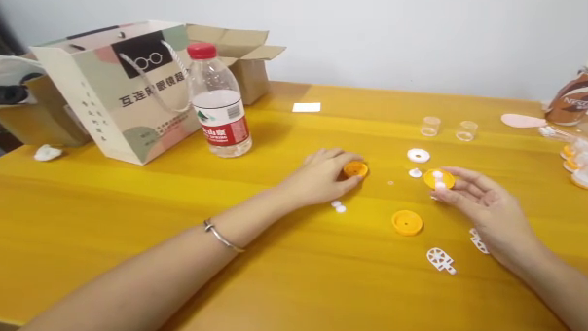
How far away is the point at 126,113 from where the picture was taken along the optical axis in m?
0.439

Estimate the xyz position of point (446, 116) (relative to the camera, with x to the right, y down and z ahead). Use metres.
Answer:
(0.297, -0.121, 0.551)

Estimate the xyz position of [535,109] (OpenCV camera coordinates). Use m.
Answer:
(0.491, -0.141, 0.543)

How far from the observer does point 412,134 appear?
519mm

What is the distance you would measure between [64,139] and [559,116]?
85.9cm

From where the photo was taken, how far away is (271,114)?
607 mm

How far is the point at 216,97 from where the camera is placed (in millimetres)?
431

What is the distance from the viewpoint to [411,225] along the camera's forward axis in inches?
14.66

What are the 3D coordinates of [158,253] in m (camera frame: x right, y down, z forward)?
(-0.111, 0.093, 0.320)

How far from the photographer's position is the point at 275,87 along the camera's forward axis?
2.330ft

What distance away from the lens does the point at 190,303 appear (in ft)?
1.157

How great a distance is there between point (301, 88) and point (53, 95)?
16.93 inches

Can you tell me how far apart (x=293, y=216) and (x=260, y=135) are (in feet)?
0.711

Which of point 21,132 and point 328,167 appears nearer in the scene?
point 328,167

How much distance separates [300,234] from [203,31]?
1.903 feet

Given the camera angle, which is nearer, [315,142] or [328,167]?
[328,167]

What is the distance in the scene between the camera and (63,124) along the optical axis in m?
0.532

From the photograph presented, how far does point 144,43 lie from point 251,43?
0.864ft

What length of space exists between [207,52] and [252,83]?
249 mm

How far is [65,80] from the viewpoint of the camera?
0.397 metres
